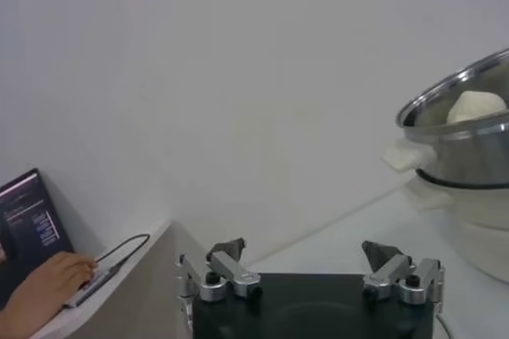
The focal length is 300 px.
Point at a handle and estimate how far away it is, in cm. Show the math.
Location: (408, 156)
Opposite edges: (383, 160), (431, 147)
Size in the image = sqrt((431 - 383)**2 + (160 - 147)**2) = 50 px
Physical size ~ 6.0 cm
Depth = focal length * physical size / size in the image = 300 * 6.0 / 50 = 36.0 cm
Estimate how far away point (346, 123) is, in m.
0.679
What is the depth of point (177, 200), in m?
0.720
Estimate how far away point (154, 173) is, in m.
0.704
